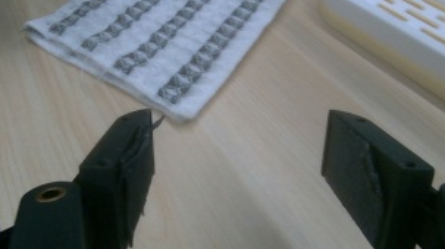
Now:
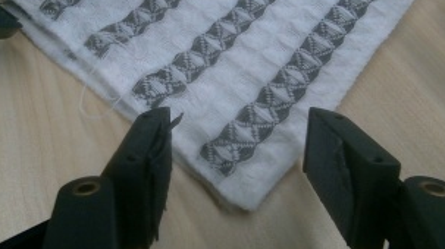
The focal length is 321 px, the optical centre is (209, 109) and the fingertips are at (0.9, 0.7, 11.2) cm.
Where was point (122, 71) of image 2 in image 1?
[106, 56]
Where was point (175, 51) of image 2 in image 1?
[139, 43]
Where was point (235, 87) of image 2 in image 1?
[177, 57]
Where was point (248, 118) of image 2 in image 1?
[185, 72]
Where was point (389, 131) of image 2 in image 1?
[277, 73]
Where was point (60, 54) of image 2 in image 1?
[65, 55]
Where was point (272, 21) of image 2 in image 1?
[198, 20]
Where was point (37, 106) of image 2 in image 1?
[52, 85]
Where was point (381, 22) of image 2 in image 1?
[266, 13]
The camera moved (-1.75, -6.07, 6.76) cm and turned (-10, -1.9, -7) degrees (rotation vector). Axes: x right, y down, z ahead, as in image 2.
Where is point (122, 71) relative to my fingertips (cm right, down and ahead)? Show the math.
Same point in image 1: (106, 56)
Lens distortion: small
Without the rotation = (106, 56) rotated by (10, 1.9, 7) degrees = (124, -15)
Parallax in y = -15 - 71 = -86 px
Pixels from centre = -15 - 109 = -124 px
Depth = (focal length · move down - pixels from centre · move ahead) / parallax = (321 · (-6.07) - (-124) · 6.76) / (-86) = (-1948.47 - (-838.24)) / (-86) = -1110.23 / (-86) = 12.9 cm
Right of the camera = (x - centre x) · depth / focal length = (122 - 209) · 12.9 / 321 = -3.5 cm
Down from the camera = (y - centre y) · depth / focal length = (71 - 109) · 12.9 / 321 = -1.5 cm
From the fingertips = (right, down, depth) - fingertips = (-3.5, -1.5, 12.9) - (0.9, 0.7, 11.2) = (-4.4, -2.2, 1.7) cm
Between the fingers? no
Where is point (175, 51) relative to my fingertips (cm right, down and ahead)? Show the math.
Same point in image 1: (139, 43)
Lens distortion: small
Without the rotation = (139, 43) rotated by (10, 1.9, 7) degrees = (159, -25)
Parallax in y = -25 - 51 = -76 px
Pixels from centre = -25 - 109 = -134 px
Depth = (focal length · move down - pixels from centre · move ahead) / parallax = (321 · (-6.07) - (-134) · 6.76) / (-76) = (-1948.47 - (-905.84)) / (-76) = -1042.63 / (-76) = 13.7 cm
Right of the camera = (x - centre x) · depth / focal length = (175 - 209) · 13.7 / 321 = -1.5 cm
Down from the camera = (y - centre y) · depth / focal length = (51 - 109) · 13.7 / 321 = -2.5 cm
From the fingertips = (right, down, depth) - fingertips = (-1.5, -2.5, 13.7) - (0.9, 0.7, 11.2) = (-2.4, -3.2, 2.5) cm
Between the fingers? no
